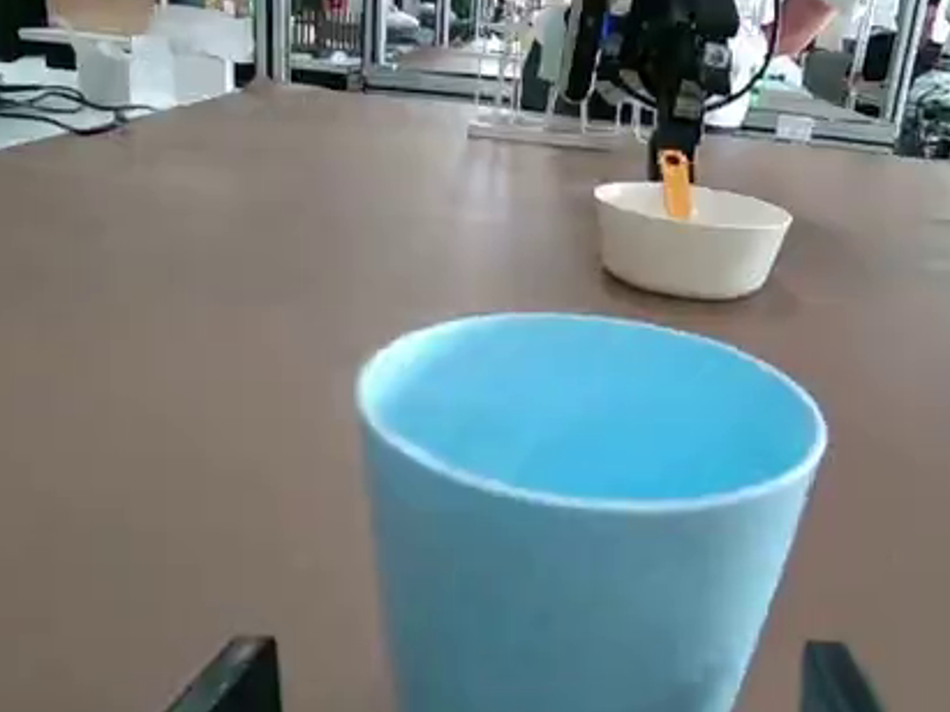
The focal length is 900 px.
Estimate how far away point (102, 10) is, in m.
1.937
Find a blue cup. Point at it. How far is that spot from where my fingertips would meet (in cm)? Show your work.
Where the fingertips would meet: at (546, 652), depth ≈ 15.6 cm
Blue cup: at (592, 481), depth ≈ 18.5 cm
Forward = object depth - fingertip depth = 18.5 - 15.6 = 2.9 cm
Right of the fingertips ≈ 0.8 cm
Down from the fingertips ≈ -2.6 cm
Distance = √(forward² + right² + down²) = √(2.9² + 0.8² + (-2.6)²) = 4.0 cm
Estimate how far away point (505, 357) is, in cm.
17.6
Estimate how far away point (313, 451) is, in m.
0.295
